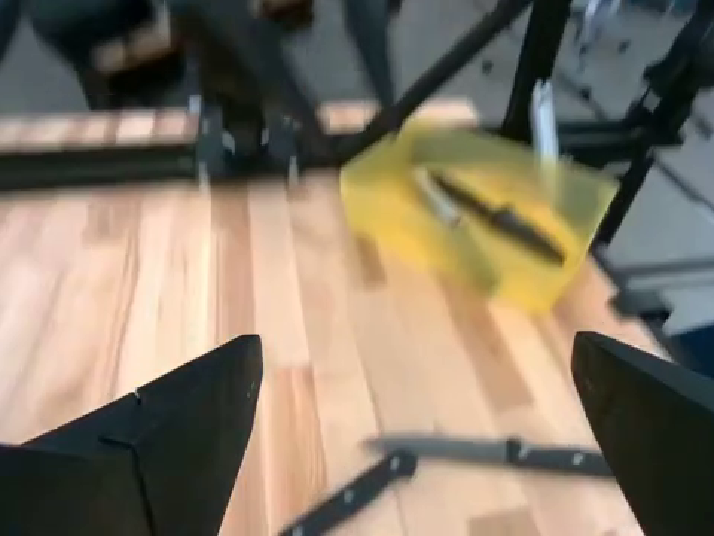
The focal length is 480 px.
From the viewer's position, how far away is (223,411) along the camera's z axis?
0.085 m

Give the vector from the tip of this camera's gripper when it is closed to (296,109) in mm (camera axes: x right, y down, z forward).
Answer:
(-39, -81, 79)

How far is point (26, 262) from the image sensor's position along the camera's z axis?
50.0 centimetres

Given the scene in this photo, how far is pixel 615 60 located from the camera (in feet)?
10.472

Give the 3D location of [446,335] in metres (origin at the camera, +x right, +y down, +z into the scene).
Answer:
(0.084, 0.063, 0.444)

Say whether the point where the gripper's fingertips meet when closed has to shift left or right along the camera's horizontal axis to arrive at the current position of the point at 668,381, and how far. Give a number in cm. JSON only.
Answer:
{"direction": "right", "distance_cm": 3.6}

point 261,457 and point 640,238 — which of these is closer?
point 261,457

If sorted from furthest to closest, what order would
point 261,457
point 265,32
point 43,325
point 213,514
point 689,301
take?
point 689,301 → point 43,325 → point 261,457 → point 265,32 → point 213,514

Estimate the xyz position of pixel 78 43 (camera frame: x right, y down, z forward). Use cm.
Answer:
(-10.6, -8.5, 18.8)

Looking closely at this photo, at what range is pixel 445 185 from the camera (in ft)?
2.000

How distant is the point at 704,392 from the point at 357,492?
0.296 m

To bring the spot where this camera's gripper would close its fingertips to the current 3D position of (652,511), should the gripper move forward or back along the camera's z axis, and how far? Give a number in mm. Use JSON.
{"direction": "back", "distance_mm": 29}

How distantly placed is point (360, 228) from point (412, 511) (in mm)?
300

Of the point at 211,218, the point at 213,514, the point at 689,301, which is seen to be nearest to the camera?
the point at 213,514

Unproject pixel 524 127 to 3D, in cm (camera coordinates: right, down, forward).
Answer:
(22.4, -18.8, 63.3)

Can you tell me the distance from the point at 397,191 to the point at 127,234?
12.42 inches

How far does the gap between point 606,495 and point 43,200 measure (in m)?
0.645

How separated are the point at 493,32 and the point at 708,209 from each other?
2178 mm

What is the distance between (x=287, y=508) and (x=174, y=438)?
297 millimetres

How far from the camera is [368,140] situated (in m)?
0.594

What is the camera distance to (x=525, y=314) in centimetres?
46.3

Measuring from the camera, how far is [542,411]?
38.7 cm

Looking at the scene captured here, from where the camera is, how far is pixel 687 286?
5.838ft

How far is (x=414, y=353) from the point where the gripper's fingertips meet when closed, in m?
0.327

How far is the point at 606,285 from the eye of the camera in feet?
1.626
